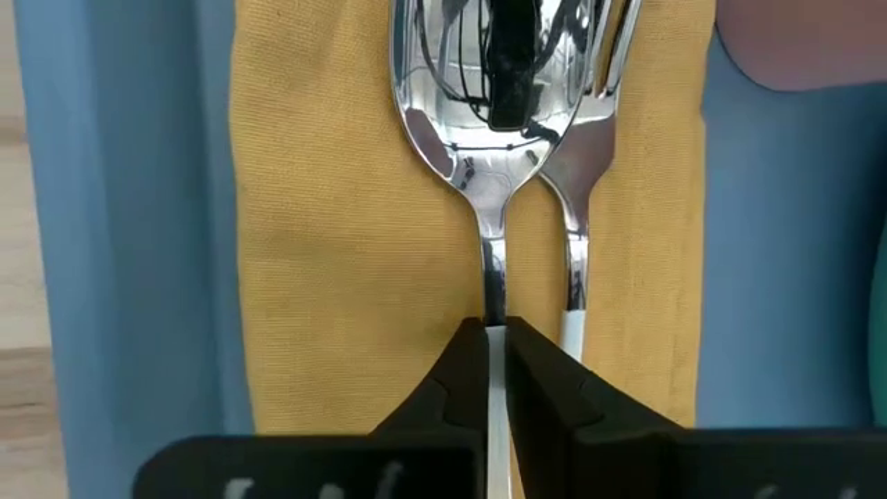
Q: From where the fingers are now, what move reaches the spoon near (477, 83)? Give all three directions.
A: Left by 0.4 cm / up by 5.7 cm / forward by 0.4 cm.
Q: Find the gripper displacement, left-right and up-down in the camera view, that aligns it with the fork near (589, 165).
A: Right by 2.4 cm / up by 3.9 cm.
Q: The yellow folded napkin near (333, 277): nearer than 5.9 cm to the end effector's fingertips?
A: Yep.
